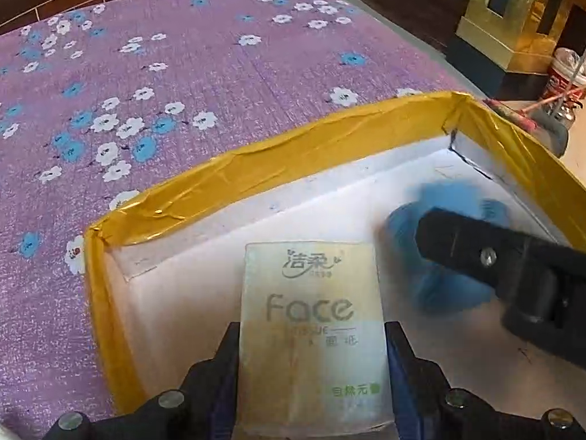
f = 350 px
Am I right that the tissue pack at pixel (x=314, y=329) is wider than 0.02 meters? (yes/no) Yes
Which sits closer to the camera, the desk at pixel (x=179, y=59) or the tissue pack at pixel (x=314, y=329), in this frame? The tissue pack
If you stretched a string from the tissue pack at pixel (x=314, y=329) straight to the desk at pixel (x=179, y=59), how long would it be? 29.3 centimeters
